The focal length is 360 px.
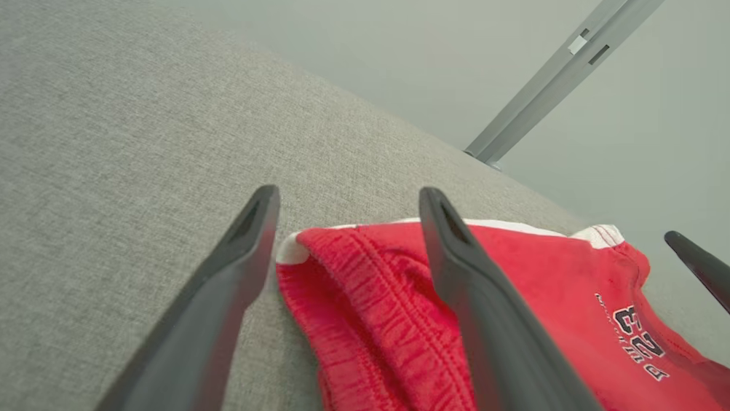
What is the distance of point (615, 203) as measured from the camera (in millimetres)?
761

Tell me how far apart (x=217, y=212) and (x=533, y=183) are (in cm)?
71.2

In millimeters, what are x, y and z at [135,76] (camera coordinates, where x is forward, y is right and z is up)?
(181, -127, 71)

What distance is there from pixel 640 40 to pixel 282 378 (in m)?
0.690

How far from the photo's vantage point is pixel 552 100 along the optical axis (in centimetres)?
62.1

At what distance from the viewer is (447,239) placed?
0.285ft

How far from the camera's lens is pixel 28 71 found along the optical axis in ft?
0.482

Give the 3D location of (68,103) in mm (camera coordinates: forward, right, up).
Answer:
(148, -137, 47)

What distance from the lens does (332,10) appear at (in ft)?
1.725

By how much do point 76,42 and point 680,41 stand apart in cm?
75.5

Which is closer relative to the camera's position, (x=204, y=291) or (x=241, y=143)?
(x=204, y=291)

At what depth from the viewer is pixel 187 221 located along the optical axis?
14.4cm

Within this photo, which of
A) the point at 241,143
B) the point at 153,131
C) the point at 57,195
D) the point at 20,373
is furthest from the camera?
the point at 241,143

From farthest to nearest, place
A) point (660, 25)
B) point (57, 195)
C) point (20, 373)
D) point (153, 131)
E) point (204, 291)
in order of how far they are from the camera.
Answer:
point (660, 25), point (153, 131), point (57, 195), point (20, 373), point (204, 291)

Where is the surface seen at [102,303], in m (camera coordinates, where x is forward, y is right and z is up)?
(0.110, -0.086, -0.032)

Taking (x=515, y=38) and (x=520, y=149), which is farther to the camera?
(x=520, y=149)

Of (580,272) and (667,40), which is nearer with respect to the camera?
(580,272)

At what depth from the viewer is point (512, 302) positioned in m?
0.073

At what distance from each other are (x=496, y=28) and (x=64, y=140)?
572 millimetres

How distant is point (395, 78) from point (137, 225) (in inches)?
21.06

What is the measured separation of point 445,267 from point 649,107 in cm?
72.9

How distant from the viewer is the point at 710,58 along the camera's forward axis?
55.7 cm

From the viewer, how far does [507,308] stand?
0.071 metres
